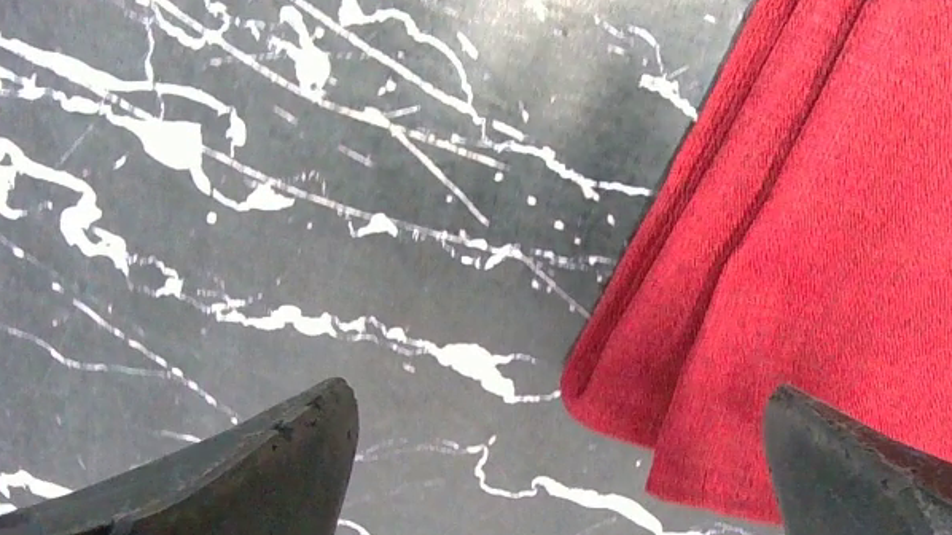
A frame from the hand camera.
Looking down the gripper's axis, the fingertips are behind the red cloth @ (944, 241) by 5.2 centimeters.
The lateral move that lines the hand up with the red cloth @ (944, 241) is 10.5 centimeters right.
